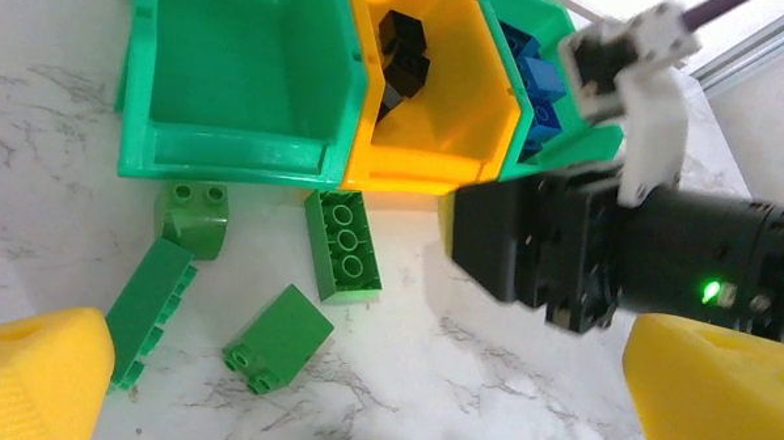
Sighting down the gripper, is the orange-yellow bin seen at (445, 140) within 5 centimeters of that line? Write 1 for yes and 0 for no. 0
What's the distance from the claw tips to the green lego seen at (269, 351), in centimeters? 15.7 centimeters, roughly.
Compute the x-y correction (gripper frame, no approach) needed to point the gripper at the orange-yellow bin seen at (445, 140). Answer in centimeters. Move the gripper 5.8 centimeters right and 9.9 centimeters down.
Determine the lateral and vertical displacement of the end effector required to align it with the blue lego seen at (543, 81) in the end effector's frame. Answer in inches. In the gripper frame, pointing the fingers straight at the blue lego seen at (543, 81) calls for a shift of 5.4 inches right and 2.4 inches down.
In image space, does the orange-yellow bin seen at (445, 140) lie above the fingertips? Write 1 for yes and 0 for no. 1.
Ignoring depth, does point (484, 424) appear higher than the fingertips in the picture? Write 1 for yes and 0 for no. 0.
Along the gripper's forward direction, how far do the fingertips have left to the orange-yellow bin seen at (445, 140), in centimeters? 29.5 centimeters more.
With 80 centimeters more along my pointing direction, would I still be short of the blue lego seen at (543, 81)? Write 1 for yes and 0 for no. 0
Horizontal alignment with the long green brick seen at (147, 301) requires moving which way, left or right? Left, that's it.
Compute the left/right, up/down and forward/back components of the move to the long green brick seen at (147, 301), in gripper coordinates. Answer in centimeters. The hand-frame displacement from the fingertips to the long green brick seen at (147, 301) is 9.5 centimeters left, 8.2 centimeters down and 9.5 centimeters forward.
